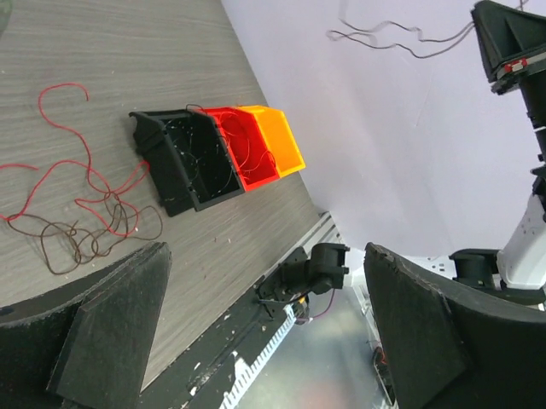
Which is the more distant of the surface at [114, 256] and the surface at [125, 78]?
surface at [125, 78]
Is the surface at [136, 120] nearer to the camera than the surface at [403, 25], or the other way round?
surface at [136, 120]
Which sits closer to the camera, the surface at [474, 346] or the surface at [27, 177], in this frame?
surface at [474, 346]
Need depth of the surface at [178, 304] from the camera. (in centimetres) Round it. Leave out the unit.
50
